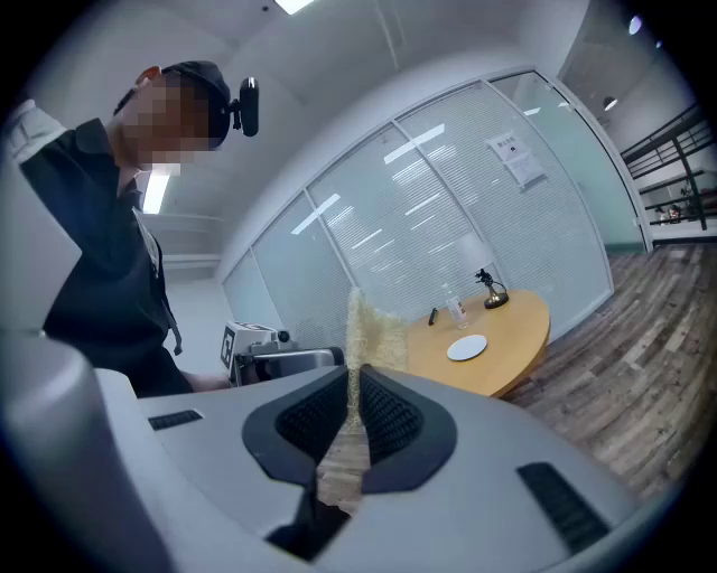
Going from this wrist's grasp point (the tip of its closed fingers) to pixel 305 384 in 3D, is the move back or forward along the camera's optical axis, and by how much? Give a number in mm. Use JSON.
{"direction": "back", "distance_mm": 31}

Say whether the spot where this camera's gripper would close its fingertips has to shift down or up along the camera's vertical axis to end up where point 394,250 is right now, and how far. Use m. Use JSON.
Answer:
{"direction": "up", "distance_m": 0.328}

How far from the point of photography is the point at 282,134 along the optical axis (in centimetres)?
168.6

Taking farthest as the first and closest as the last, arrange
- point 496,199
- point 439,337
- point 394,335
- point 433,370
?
1. point 496,199
2. point 439,337
3. point 433,370
4. point 394,335

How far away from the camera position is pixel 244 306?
239.1 cm

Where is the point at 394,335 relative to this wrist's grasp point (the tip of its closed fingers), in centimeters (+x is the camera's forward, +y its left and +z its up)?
(2.8, -3.9, 1.0)

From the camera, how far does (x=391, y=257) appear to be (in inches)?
55.35

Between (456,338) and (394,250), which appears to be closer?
(456,338)

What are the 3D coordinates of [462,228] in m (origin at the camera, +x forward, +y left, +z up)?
(1.147, -0.814, 0.415)

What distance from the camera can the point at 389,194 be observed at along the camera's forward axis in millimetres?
1350

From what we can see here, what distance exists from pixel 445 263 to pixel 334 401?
1360 millimetres

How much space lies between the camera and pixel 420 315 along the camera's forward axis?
134.3cm

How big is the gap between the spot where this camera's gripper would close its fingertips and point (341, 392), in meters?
0.020

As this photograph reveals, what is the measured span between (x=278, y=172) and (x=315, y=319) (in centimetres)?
189.7

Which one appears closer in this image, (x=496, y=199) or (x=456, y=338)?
(x=456, y=338)

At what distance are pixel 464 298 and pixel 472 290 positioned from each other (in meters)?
0.090

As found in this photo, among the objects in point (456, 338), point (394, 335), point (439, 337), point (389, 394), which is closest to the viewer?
point (389, 394)

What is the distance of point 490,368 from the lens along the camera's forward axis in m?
0.379

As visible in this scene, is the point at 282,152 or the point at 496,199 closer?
the point at 496,199

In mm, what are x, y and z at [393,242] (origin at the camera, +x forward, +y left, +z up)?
(1383, -315, 341)

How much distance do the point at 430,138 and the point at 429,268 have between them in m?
1.153

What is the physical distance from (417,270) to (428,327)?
0.503 m

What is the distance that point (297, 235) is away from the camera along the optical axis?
180.2 cm

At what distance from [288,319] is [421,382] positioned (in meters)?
2.147

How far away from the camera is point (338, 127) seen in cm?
145.4

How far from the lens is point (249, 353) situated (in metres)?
0.177

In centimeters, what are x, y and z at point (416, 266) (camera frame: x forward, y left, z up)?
(132.5, -48.5, 12.9)
